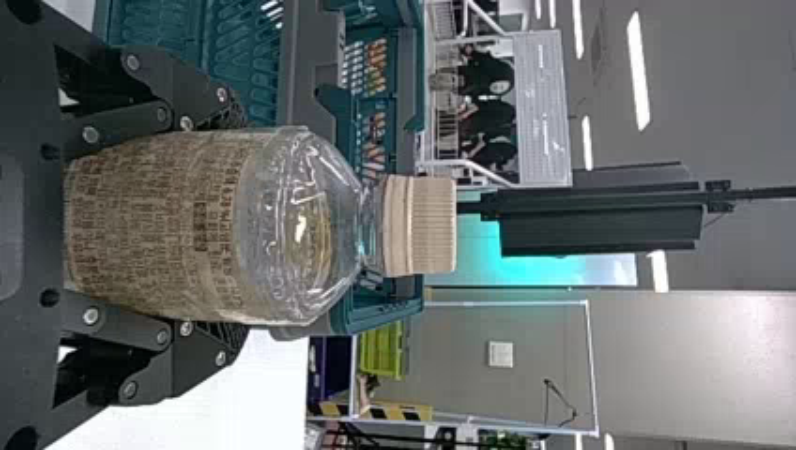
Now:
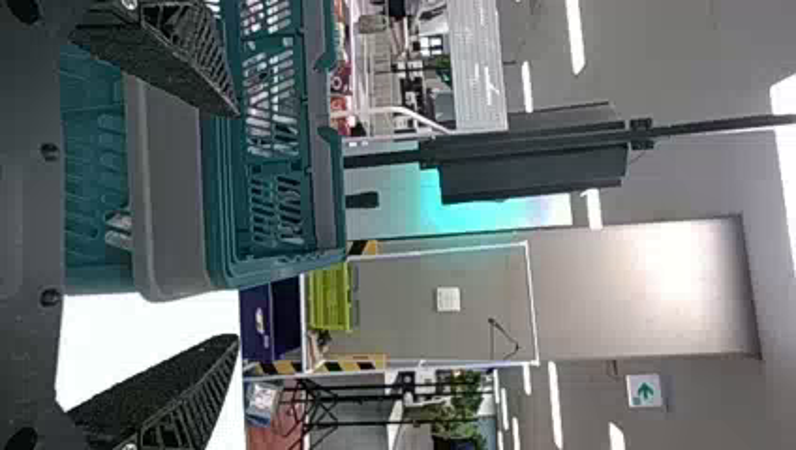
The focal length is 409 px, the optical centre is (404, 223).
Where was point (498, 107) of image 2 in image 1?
[562, 163]
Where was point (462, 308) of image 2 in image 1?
[515, 365]
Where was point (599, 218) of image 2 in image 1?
[666, 281]
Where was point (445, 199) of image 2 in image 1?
[506, 252]
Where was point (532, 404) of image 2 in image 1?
out of view
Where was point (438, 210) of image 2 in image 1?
[496, 262]
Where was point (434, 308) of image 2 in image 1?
[486, 362]
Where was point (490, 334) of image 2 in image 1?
[545, 397]
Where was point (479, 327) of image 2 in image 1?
[533, 387]
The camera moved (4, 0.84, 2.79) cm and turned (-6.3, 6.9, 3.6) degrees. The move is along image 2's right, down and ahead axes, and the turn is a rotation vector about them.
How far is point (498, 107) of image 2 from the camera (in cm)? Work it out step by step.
Same point in image 1: (562, 163)
Lens distortion: small
Corrected for the turn = (562, 163) rotated by (6.3, -6.9, -3.6) degrees = (505, 111)
Parallax in x = 505 - 498 = 7 px, too small to triangulate
Depth ≈ 156.2 cm
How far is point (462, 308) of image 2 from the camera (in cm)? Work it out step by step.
Same point in image 1: (515, 365)
Lens distortion: small
Corrected for the turn = (515, 365) rotated by (6.3, -6.9, -3.6) degrees = (468, 308)
Parallax in x = 468 - 462 = 6 px, too small to triangulate
Depth ≈ 222.8 cm
